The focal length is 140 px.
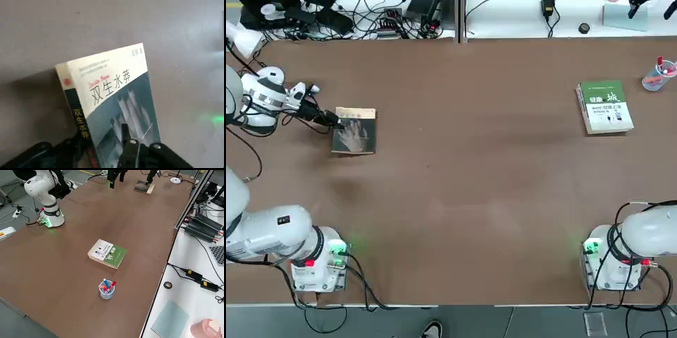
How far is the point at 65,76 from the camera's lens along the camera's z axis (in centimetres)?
10.0

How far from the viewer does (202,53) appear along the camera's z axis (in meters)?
0.50

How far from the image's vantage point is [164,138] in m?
0.31

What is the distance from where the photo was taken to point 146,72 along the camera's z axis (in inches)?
9.03

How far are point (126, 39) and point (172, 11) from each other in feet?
0.63

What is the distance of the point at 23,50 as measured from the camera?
12.6 centimetres

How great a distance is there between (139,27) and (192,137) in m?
0.39

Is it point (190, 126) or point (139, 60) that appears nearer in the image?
point (139, 60)

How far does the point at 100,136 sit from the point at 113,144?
0.03 m

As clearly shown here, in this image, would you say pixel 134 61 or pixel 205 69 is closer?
pixel 134 61

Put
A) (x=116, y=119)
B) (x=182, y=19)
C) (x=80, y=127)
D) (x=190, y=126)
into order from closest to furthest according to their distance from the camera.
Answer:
(x=80, y=127) → (x=116, y=119) → (x=182, y=19) → (x=190, y=126)

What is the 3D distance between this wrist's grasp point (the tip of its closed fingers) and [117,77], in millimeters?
62

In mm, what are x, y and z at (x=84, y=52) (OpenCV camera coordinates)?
(-35, -42, 169)

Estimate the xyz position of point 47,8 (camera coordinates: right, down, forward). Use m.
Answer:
(-0.068, -0.080, 0.139)

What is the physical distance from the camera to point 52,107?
0.14 m

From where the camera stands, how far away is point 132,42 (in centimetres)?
23.1

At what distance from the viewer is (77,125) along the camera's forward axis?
113 millimetres

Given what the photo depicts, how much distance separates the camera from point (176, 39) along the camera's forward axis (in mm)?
347

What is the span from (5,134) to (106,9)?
0.620 feet

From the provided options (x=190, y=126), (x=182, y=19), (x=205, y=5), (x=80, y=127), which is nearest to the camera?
(x=80, y=127)

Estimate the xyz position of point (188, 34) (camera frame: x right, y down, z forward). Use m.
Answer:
(0.224, -0.153, 0.400)

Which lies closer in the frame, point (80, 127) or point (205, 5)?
point (80, 127)

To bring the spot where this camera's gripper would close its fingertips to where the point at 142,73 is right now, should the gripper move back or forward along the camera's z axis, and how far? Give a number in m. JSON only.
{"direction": "forward", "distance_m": 0.062}

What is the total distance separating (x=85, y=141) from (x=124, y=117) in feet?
0.22

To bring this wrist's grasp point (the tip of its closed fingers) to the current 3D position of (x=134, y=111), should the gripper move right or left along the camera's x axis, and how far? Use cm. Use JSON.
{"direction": "right", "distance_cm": 4.0}

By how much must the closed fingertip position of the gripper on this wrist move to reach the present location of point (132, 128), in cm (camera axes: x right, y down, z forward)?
(3.5, 0.8, 3.1)

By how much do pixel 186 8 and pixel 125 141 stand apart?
43.8 cm
